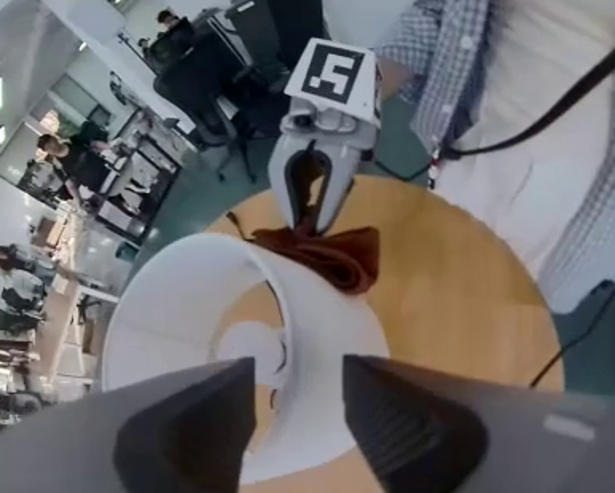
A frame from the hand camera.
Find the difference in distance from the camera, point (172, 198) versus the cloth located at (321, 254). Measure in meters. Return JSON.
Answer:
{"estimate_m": 1.89}
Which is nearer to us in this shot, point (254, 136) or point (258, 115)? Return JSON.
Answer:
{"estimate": "point (258, 115)"}
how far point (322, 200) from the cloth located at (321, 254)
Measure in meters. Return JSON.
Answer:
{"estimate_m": 0.05}
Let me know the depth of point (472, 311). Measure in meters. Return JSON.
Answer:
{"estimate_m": 0.36}
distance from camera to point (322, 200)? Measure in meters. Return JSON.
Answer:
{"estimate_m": 0.24}
